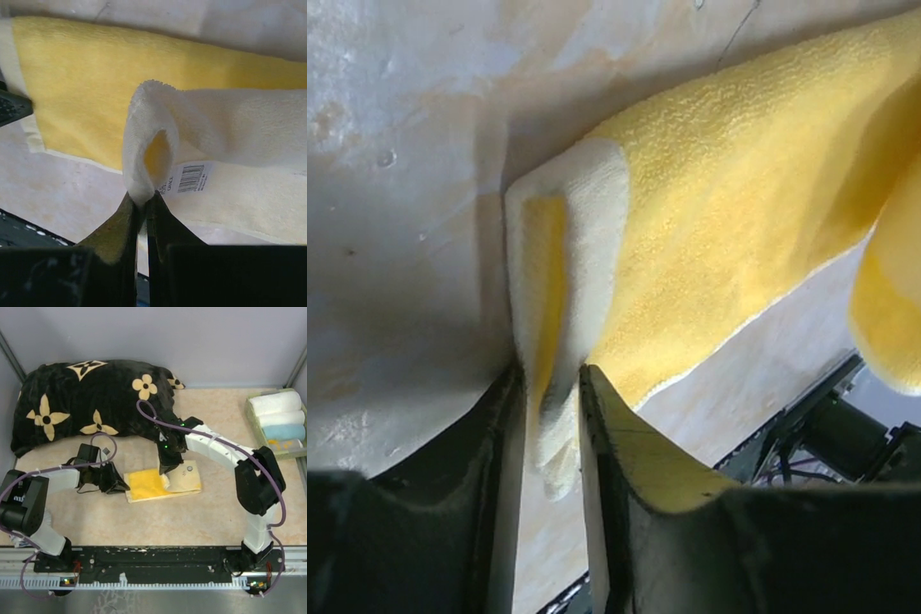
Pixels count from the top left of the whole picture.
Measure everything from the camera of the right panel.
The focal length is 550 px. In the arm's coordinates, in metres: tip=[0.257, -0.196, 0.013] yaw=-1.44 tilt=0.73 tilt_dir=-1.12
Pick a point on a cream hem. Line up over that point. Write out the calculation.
Cream hem: pixel (568, 243)
Going straight down, the gripper lands at: (550, 378)
Offset right in the image: about -0.005 m (measured parallel to the ground, though from here the point appears right of the landing spot)
Offset up in the image: about 0.049 m
Image right, in the arm's axes = (cos(yaw), sin(yaw)) = (cos(-1.44), sin(-1.44)) = (0.130, -0.991)
Image up, in the arm's axes = (-sin(yaw), cos(yaw)) = (0.991, 0.130)
Move = offset right * image right + offset up * image up = -0.005 * (0.130, -0.991) + 0.049 * (0.991, 0.130) = (0.048, 0.011) m
Target = tip + move = (0.257, -0.196) + (0.048, 0.011) = (0.305, -0.185) m
Distance to move = sqrt(0.048^2 + 0.011^2) = 0.049 m
Lined up before the move (within 0.02 m)? 0.049 >= 0.02, so no
